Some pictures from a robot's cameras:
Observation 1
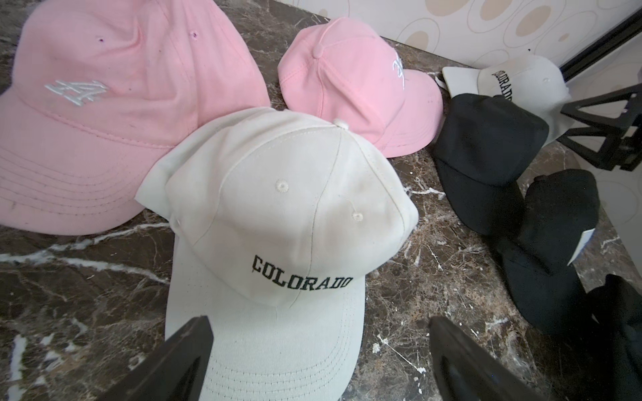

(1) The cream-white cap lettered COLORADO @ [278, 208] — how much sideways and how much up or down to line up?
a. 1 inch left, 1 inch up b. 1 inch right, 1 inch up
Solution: a
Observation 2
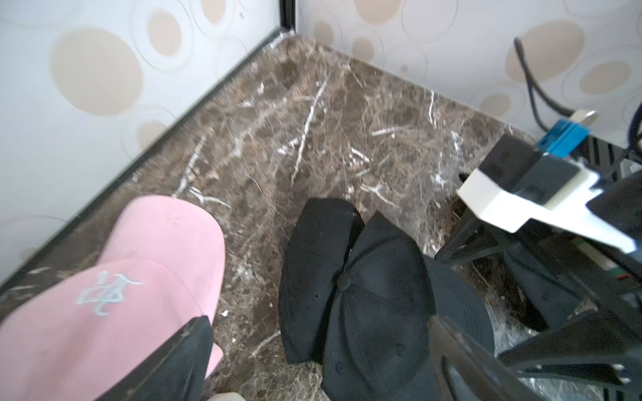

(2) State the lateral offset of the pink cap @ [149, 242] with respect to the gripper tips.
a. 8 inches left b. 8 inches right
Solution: a
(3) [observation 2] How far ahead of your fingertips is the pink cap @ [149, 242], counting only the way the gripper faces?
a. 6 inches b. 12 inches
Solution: a
